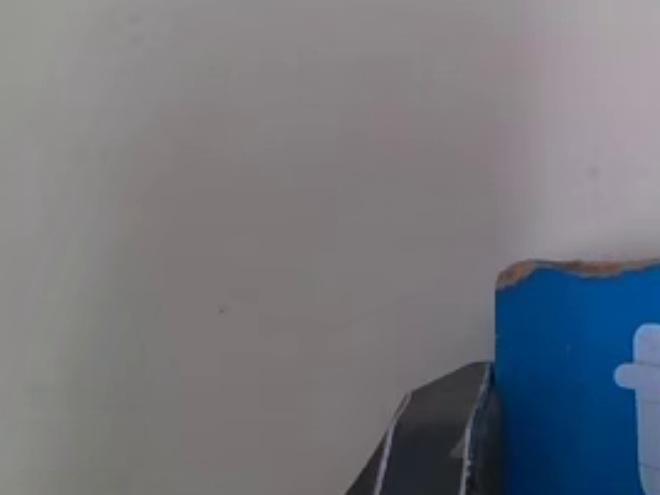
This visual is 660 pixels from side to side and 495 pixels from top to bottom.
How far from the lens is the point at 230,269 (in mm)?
116

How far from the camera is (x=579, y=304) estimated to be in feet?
0.316

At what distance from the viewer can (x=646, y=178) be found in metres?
0.110

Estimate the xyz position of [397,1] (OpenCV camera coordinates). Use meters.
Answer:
(0.009, -0.031, 0.125)

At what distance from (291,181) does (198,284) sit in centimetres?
1.6

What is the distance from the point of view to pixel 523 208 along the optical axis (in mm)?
112

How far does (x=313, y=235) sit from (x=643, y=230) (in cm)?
3.8

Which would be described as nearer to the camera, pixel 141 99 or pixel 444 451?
pixel 444 451

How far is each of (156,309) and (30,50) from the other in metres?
0.040

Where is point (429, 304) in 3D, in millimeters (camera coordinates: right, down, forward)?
(11, 6, 109)

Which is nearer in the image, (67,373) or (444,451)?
(444,451)

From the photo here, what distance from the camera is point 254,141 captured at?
12.1 cm

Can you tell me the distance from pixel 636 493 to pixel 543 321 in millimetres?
20

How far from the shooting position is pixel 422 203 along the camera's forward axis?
0.114 m

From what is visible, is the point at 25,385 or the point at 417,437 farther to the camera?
the point at 25,385

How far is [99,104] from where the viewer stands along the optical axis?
127 mm

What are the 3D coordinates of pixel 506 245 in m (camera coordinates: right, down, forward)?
(0.020, 0.000, 0.110)

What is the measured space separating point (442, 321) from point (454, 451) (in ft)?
0.112

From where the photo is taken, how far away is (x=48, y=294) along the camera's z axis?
11.8cm

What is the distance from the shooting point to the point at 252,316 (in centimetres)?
11.3
